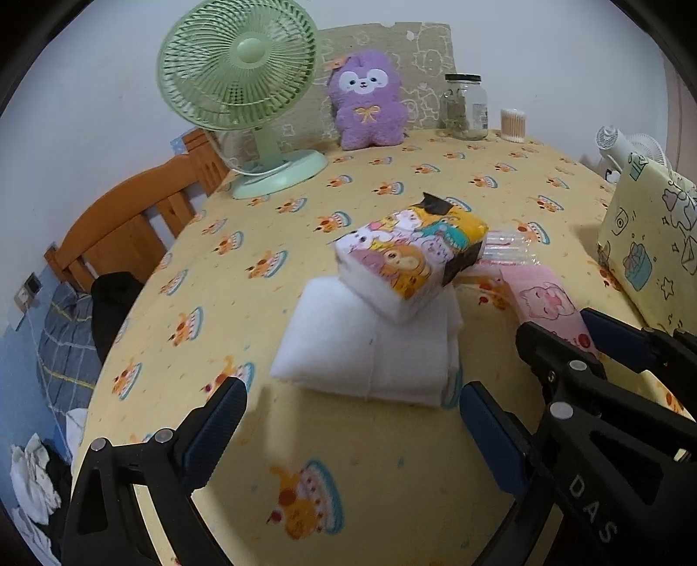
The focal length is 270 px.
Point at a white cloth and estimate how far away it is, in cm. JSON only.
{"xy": [337, 346], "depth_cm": 12.6}
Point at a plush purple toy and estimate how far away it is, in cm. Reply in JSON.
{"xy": [364, 89], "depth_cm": 36.6}
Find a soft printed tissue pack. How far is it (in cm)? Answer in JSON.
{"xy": [397, 260], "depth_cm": 11.7}
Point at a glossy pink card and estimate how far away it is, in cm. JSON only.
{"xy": [540, 301], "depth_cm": 11.9}
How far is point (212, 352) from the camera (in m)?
0.166
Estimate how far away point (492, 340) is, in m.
0.134
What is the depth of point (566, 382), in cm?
6.2
